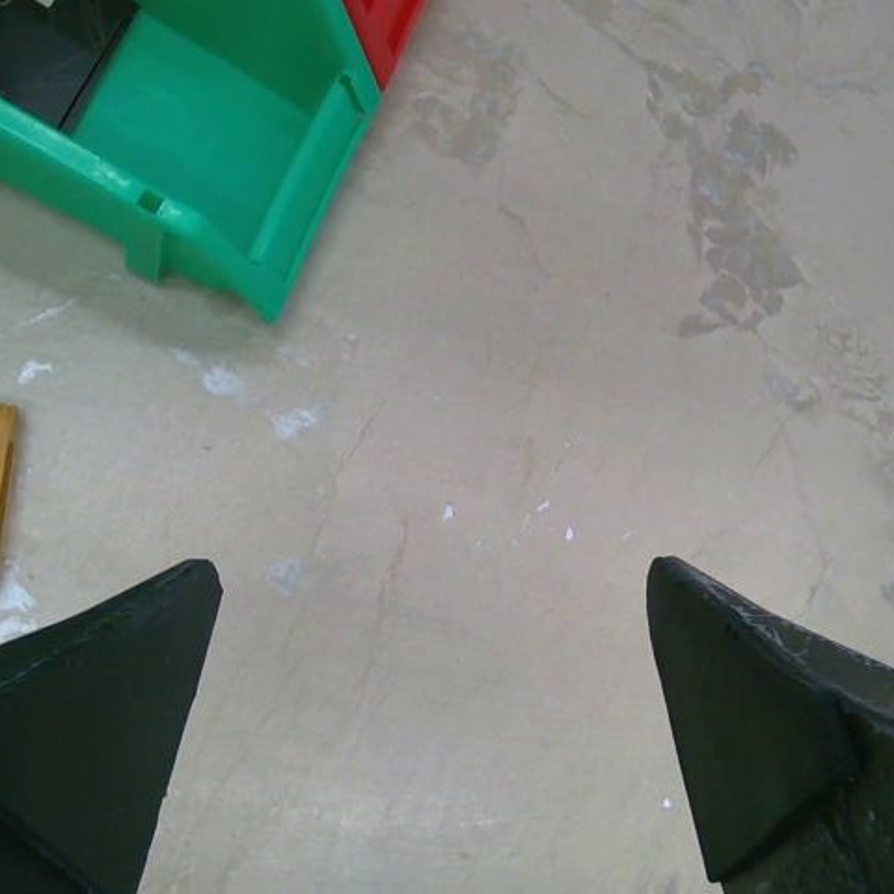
Question: Along the gripper's pointing axis, does a displacement of 0.1 metres bring the fingertips beyond the plane level with the green bin seen at (202, 149)?
A: No
B: Yes
Answer: A

Question: are your jaws right of the green bin seen at (202, 149)?
A: No
B: Yes
Answer: B

